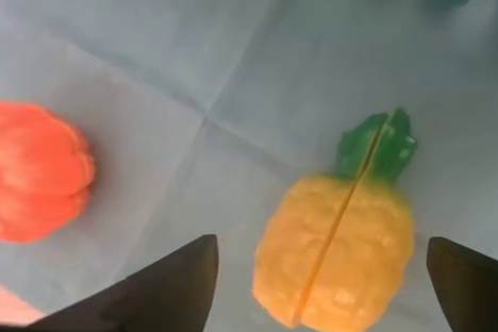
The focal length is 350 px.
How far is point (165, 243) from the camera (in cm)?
14.8
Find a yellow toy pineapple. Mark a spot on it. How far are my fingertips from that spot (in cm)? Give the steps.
Where the fingertips would meet: pixel (331, 248), depth ≈ 10.9 cm
Yellow toy pineapple: pixel (336, 255), depth ≈ 10.2 cm
Ahead = object depth - fingertip depth = 10.2 - 10.9 = -0.7 cm
Right of the fingertips ≈ 0.1 cm
Down from the fingertips ≈ 0.1 cm
Straight-line distance = √(ahead² + right² + down²) = √((-0.7)² + 0.1² + 0.1²) = 0.7 cm
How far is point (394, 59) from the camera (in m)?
0.132
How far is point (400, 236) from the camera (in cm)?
10.2
